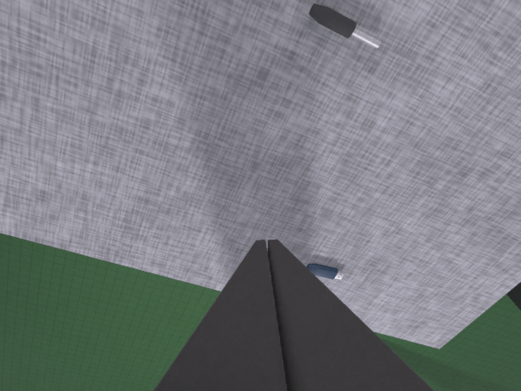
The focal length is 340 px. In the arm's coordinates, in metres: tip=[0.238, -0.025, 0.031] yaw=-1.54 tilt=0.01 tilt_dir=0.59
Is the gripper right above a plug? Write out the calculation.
Plug: at (340, 24)
Where the gripper would land: (251, 130)
Gap right in the picture ≈ 0.046 m
Gap up in the picture ≈ 0.059 m
Picture right, in the arm's axes = (cos(yaw), sin(yaw)) = (cos(-1.54), sin(-1.54)) = (0.031, -1.000)
Picture up, in the arm's axes = (-sin(yaw), cos(yaw)) = (1.000, 0.031)
Move = gap right * picture right + gap up * picture up = 0.046 * (0.031, -1.000) + 0.059 * (1.000, 0.031) = (0.060, -0.044) m
Goal = tip + move = (0.238, -0.025) + (0.060, -0.044) = (0.298, -0.069) m
Distance to move = sqrt(0.060^2 + (-0.044)^2) = 0.074 m
Lined up (within 0.02 m)? 0.074 >= 0.02, so no
